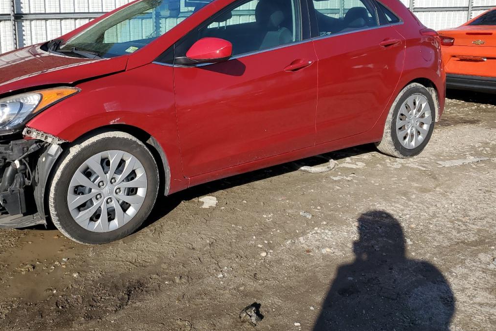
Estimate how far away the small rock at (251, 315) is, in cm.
260.9
